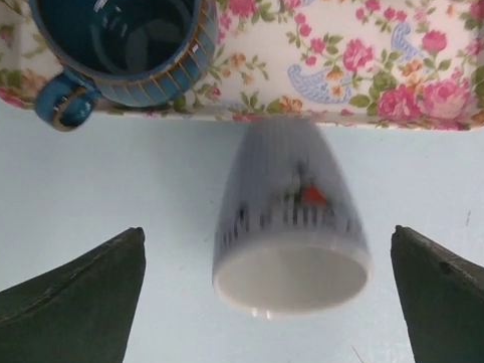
Input: In an image editor, if I drag the gripper horizontally until it overlaps the handle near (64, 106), which direction, right or left, do I drag?
Options: left | right
Output: left
Input: In which direction, left or right, would the handle travel across the frame if it were taken away from the middle?
Options: right | left
Output: left
